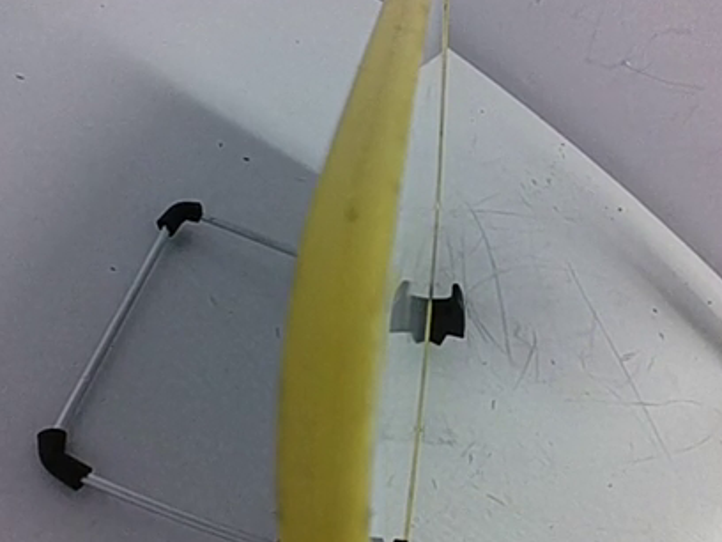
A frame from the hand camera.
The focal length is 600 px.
Estimate the camera's range to pixel (683, 301).
Answer: Maybe 21.4 inches.
What is the range offset of pixel (307, 57) behind pixel (149, 240)?
Answer: Roughly 8.1 inches.
Which sits closer to the camera, pixel (531, 300) or pixel (61, 110), in this frame?
Answer: Pixel (61, 110).
How far away from the viewer does pixel (476, 178) sit?
Answer: It's about 19.4 inches away.
how far away is pixel (61, 110) from pixel (705, 383)
Answer: Somewhere around 21.4 inches.
How far off is pixel (705, 383) from whoever took this picture?
Answer: I'd estimate 18.4 inches.
Work out how far pixel (683, 301) is from pixel (307, 57).
Answer: They're about 17.0 inches apart.
